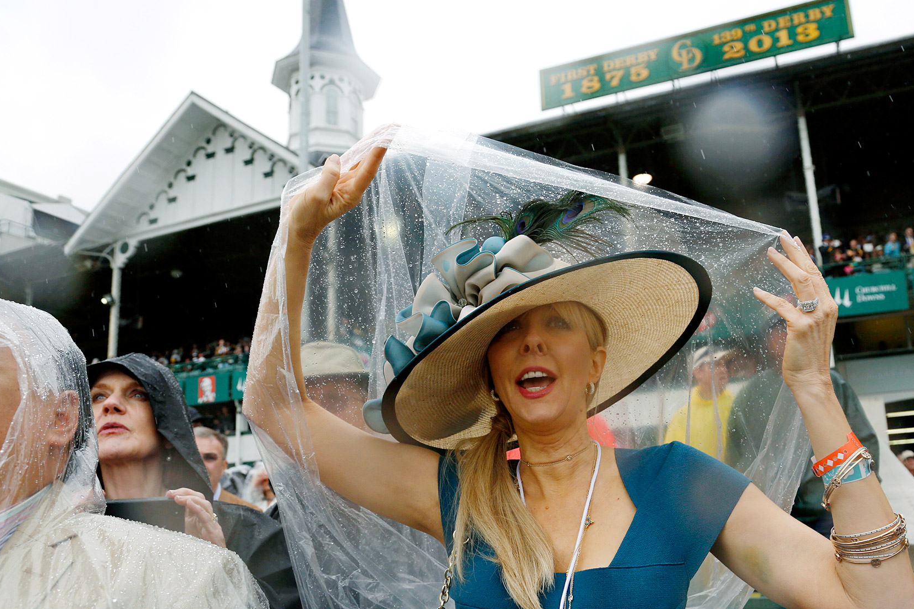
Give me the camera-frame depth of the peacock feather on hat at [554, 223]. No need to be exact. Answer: ~44 in.
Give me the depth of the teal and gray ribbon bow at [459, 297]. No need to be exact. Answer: ~42 in.
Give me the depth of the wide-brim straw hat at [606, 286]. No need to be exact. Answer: ~42 in.
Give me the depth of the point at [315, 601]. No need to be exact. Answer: ~44 in.
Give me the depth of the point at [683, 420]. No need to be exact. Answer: ~48 in.
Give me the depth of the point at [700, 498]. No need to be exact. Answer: ~38 in.
